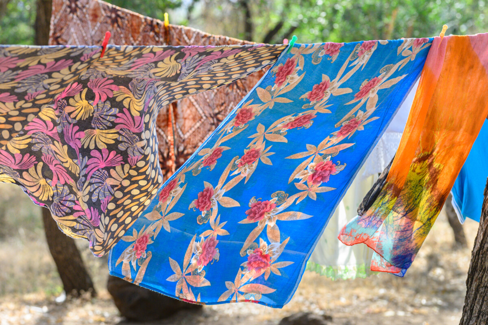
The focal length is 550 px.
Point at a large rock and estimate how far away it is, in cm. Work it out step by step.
Location: (143, 302)
Edges: (109, 292), (199, 308)
Size in the image = sqrt((199 - 109)^2 + (308 - 292)^2) = 91 px
Physical size: about 55.0 cm
Depth = focal length * physical size / size in the image = 550 * 55.0 / 91 = 332.4 cm
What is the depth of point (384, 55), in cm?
167.9
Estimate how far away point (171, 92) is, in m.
1.677
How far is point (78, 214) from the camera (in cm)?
160.1
